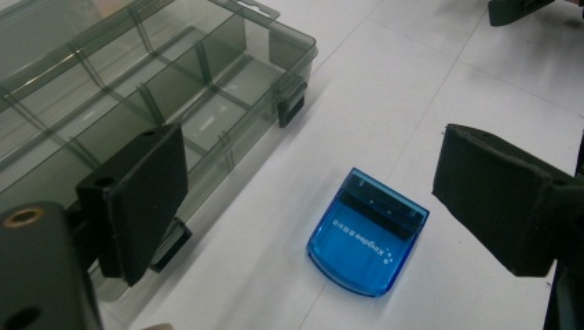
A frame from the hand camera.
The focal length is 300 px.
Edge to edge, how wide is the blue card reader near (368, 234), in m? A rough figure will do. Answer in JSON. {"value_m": 0.05}
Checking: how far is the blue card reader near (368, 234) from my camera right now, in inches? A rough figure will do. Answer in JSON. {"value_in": 6}
